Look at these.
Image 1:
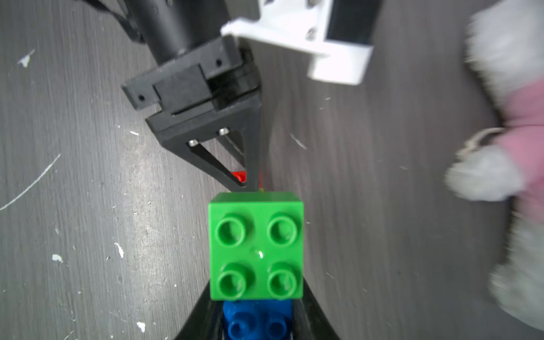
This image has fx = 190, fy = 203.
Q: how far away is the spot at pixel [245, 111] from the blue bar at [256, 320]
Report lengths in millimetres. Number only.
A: 95
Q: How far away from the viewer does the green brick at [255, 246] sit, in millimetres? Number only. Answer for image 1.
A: 66
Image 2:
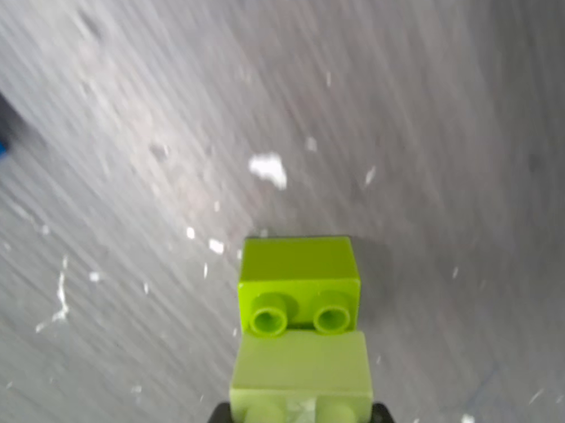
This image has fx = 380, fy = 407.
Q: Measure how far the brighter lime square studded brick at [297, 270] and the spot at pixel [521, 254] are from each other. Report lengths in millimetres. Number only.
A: 72
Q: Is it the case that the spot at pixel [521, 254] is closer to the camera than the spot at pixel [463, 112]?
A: no
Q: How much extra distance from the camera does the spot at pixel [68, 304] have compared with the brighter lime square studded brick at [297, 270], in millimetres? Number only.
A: 27
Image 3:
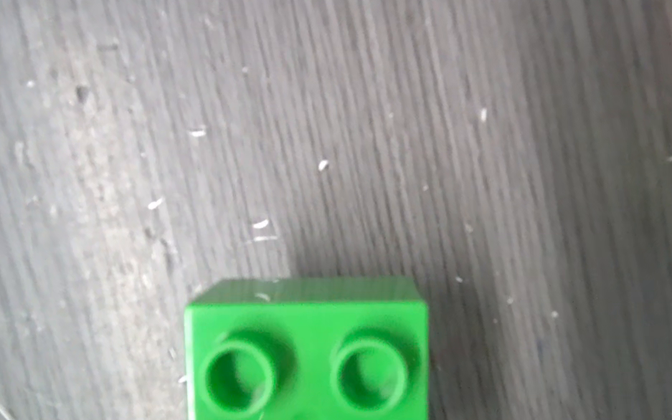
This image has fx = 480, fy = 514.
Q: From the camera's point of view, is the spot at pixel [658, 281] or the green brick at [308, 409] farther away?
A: spot at pixel [658, 281]
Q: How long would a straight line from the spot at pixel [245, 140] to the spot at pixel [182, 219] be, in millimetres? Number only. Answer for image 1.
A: 123
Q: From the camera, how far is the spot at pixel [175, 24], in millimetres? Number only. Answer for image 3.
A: 99
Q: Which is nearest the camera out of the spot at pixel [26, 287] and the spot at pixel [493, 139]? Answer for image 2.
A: spot at pixel [493, 139]
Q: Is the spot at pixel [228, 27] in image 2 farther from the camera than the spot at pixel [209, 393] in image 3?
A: yes
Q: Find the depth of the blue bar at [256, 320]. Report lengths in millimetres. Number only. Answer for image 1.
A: 79
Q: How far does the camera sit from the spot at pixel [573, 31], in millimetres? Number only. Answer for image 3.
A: 95
